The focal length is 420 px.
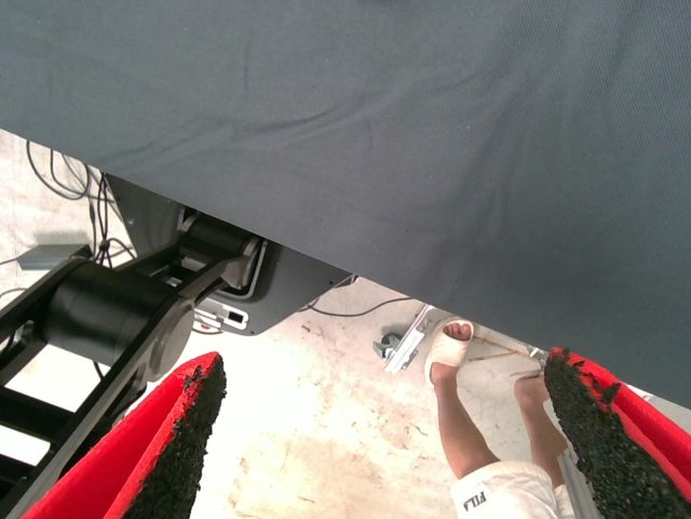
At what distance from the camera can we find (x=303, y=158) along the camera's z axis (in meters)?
0.266

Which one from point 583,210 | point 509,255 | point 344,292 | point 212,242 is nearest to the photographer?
point 583,210

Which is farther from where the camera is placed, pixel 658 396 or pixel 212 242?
pixel 212 242

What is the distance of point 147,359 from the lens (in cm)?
52.4

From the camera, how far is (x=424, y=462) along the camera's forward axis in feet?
5.836

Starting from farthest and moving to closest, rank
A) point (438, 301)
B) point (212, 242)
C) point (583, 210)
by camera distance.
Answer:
point (212, 242)
point (438, 301)
point (583, 210)

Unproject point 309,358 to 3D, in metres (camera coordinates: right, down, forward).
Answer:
(-0.165, 0.403, 1.597)

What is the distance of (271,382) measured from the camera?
5.453 feet

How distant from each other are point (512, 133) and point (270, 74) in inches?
5.78

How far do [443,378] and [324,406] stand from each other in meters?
0.656

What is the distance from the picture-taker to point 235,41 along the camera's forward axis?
0.781ft

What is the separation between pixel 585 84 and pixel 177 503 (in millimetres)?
259

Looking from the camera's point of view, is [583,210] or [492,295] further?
[492,295]

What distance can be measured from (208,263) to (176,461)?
0.807m

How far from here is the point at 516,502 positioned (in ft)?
2.672

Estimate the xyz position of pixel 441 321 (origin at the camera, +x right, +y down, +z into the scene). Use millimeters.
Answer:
(285, 218, 1329)

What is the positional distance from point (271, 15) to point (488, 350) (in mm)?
1419

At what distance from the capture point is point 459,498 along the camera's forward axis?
863mm

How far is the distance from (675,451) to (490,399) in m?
1.624

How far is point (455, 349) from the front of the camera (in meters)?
1.270

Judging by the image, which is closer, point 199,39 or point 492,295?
point 199,39

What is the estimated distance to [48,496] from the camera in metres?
0.059

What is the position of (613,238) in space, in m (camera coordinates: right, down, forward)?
(0.168, -0.010, 0.263)
